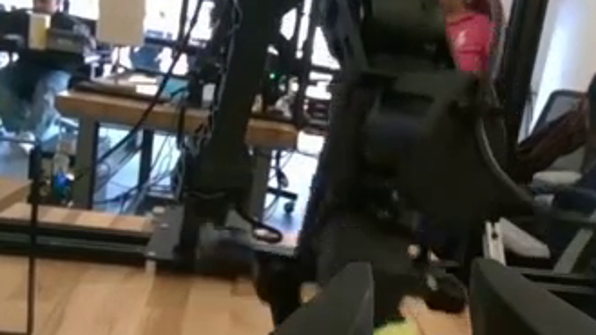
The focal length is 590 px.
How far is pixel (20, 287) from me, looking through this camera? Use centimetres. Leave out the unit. 63.4
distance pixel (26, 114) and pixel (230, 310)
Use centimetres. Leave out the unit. 345.5
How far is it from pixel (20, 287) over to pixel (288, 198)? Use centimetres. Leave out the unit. 290.2
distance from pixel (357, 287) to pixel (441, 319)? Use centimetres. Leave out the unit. 65.4
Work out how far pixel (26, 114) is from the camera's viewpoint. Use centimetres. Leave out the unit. 370.9
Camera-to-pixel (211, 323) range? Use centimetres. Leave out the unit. 61.3
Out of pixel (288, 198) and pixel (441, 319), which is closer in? pixel (441, 319)
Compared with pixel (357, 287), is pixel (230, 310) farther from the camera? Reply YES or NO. YES.
